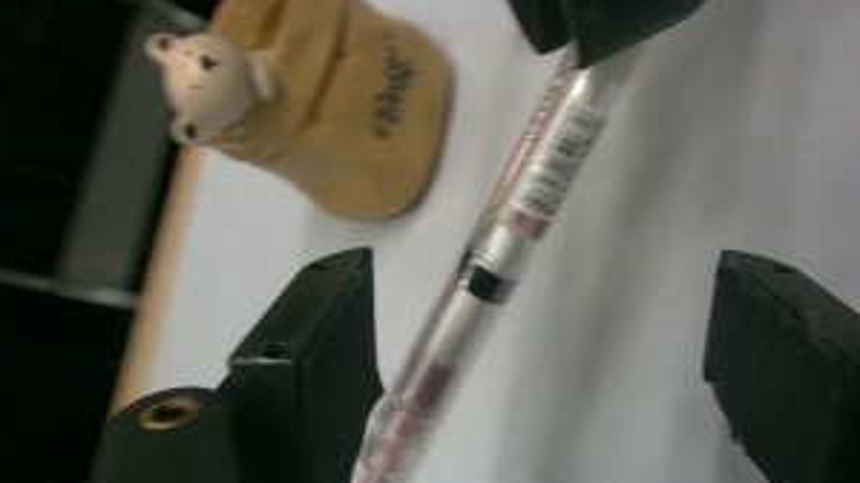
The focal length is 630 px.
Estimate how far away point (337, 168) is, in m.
0.230
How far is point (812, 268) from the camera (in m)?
0.151
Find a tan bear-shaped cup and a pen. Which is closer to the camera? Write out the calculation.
Tan bear-shaped cup: at (309, 87), depth ≈ 20.8 cm
Pen: at (582, 93), depth ≈ 10.5 cm
Depths: 10.5 < 20.8
Closer to the camera: pen
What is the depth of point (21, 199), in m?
1.444
